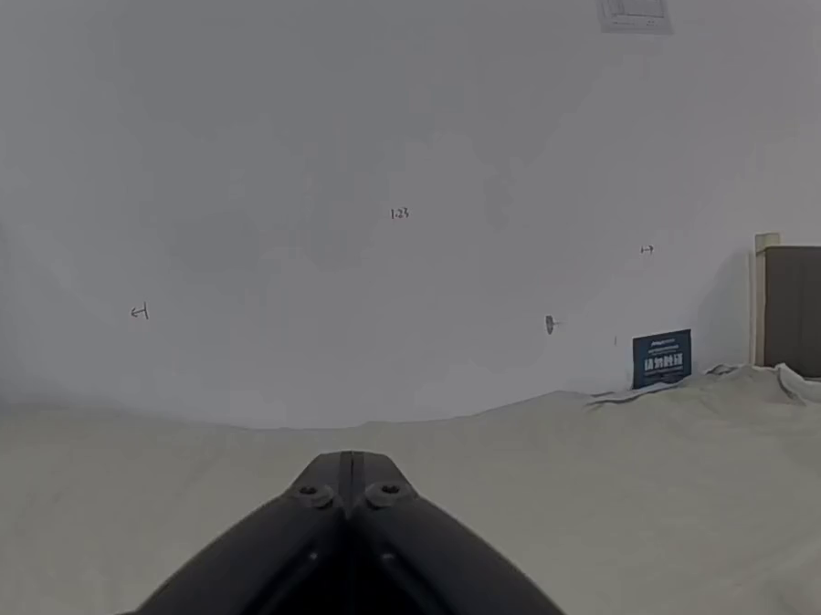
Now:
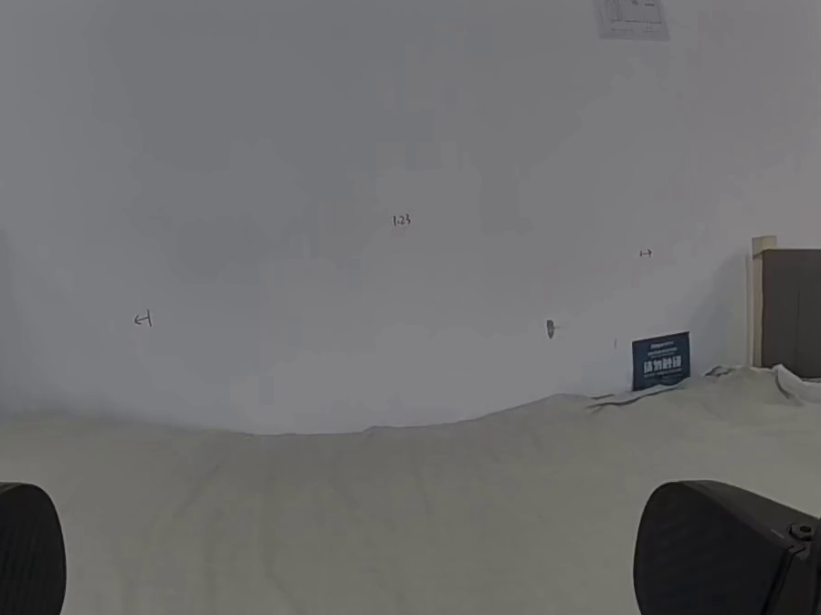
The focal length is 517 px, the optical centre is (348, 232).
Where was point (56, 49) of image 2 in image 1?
[55, 42]
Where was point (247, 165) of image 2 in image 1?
[244, 158]
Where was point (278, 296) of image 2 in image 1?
[274, 289]
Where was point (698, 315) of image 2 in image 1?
[700, 312]
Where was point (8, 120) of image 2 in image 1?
[8, 113]
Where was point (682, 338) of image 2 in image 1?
[684, 335]
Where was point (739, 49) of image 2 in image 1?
[743, 44]
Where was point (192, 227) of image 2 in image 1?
[189, 220]
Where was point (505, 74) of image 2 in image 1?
[505, 67]
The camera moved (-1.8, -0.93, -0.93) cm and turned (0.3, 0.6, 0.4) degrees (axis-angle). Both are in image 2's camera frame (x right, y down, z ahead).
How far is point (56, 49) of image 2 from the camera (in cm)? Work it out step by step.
Same point in image 1: (55, 42)
Lens distortion: too large to triangulate
Depth by eye ≈ 122.4 cm
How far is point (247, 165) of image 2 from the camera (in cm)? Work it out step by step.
Same point in image 1: (244, 158)
Lens distortion: small
Corrected for the turn = (244, 158) rotated by (-0.3, -0.6, -0.4) degrees = (238, 161)
Shift in x = 238 - 247 = -9 px, too small to triangulate
Depth by eye ≈ 119.1 cm
